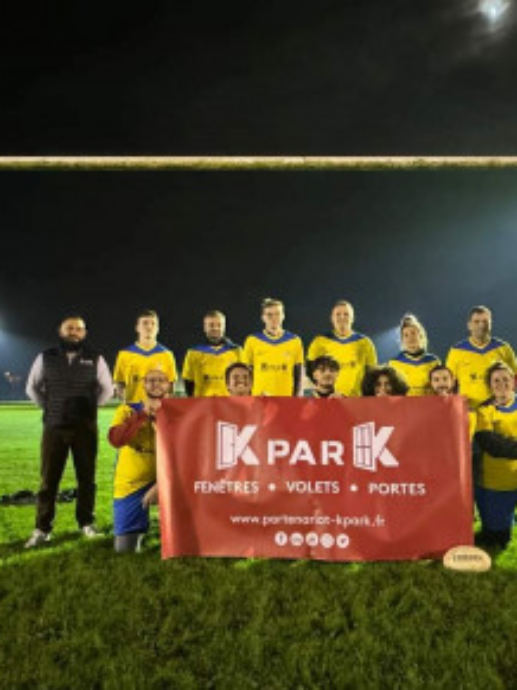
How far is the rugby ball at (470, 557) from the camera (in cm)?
410.9
